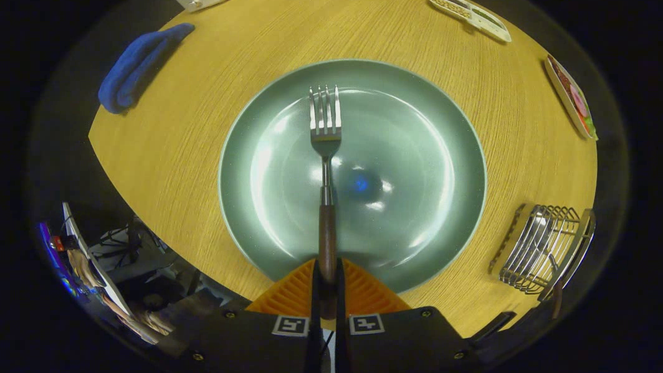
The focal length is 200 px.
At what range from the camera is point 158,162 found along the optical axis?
0.585 ft

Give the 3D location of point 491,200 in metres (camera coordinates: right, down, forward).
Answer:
(0.157, 0.016, 0.155)

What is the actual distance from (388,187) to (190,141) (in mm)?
203

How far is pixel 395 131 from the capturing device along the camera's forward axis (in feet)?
0.51

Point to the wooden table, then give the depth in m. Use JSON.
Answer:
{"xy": [182, 157], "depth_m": 0.175}

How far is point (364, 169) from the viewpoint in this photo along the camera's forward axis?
6.22 inches

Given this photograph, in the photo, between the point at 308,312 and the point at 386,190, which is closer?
the point at 308,312

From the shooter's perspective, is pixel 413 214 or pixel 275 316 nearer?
pixel 275 316

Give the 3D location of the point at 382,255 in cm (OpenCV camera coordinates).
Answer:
(4.2, 6.5, 15.5)

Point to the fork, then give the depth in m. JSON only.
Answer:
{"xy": [325, 157], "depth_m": 0.153}

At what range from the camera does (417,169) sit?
6.08 inches

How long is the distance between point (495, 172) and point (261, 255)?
0.23 m

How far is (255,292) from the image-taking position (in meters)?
0.17

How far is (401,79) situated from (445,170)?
94 millimetres

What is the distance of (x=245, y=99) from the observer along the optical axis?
0.560 ft

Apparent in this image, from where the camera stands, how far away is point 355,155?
15.8 cm

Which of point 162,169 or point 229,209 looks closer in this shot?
point 229,209

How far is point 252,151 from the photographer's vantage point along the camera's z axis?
154 mm

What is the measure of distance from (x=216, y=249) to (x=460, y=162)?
0.800 ft

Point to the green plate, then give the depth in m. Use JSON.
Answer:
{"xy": [419, 107], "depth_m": 0.149}
